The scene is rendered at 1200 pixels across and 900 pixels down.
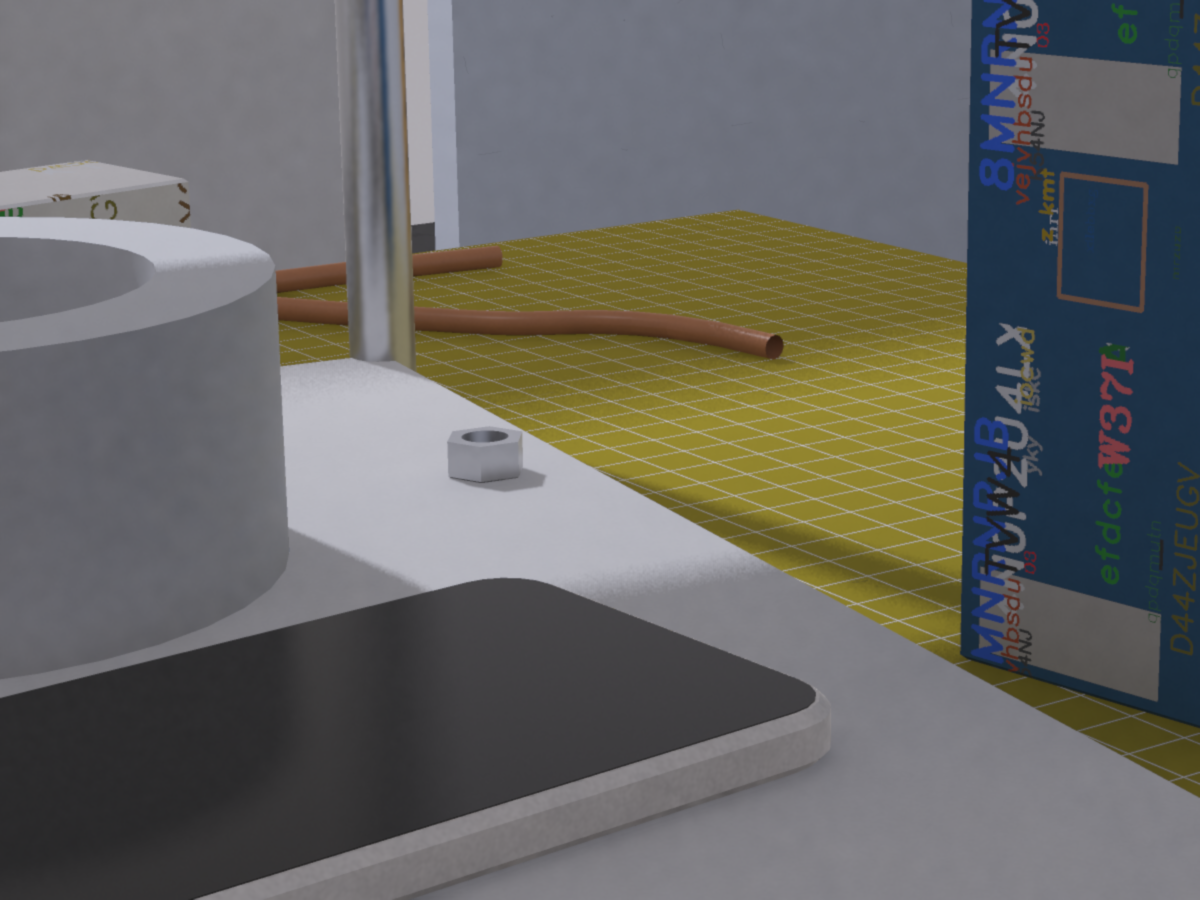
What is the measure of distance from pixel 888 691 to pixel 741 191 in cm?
144.6

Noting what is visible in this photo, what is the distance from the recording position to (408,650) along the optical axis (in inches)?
14.87

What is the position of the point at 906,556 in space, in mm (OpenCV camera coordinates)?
(55, 19, 491)

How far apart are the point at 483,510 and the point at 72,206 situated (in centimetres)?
21.2

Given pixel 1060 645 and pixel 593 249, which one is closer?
pixel 1060 645

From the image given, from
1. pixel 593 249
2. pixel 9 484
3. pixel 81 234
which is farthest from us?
pixel 593 249

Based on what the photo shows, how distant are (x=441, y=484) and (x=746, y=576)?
0.077 metres

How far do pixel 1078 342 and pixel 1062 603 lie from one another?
1.62 inches

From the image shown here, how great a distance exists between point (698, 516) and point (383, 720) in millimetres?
174

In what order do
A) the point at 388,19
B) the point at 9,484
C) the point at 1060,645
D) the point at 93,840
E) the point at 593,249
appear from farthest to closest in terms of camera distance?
the point at 593,249, the point at 388,19, the point at 1060,645, the point at 9,484, the point at 93,840

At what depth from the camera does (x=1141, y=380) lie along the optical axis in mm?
400

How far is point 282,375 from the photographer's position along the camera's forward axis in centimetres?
57.3

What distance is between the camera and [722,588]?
429mm

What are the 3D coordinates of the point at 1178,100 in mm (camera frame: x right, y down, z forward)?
(82, -49, 386)

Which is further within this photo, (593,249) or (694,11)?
(694,11)

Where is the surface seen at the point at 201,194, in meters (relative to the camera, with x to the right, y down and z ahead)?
(-0.150, -0.096, 1.033)

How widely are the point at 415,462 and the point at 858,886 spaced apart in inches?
7.95

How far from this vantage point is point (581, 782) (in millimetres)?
331

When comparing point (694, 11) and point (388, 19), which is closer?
point (388, 19)

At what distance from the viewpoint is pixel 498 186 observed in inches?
67.28

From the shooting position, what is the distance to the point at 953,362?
0.635 metres

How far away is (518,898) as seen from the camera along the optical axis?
0.318 m

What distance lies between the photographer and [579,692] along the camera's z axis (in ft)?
1.182
